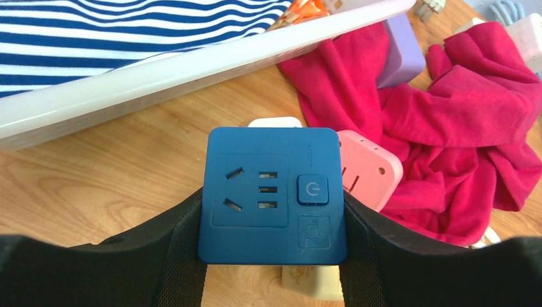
From the camera's view, is the claim 'the pink adapter at 371,165 is not right of the blue plug adapter at 273,199' mistaken? -> yes
Does reaching the blue plug adapter at 273,199 with the camera take a longer move than reaching the pink adapter at 371,165? -> no
Counting sideways only, which of the blue plug adapter at 273,199 or the pink adapter at 371,165 sits farther from the right side of the frame? -> the blue plug adapter
Sorting items by how far they are from the camera, farthest first, does the pink adapter at 371,165 come after the blue plug adapter at 273,199? -> no
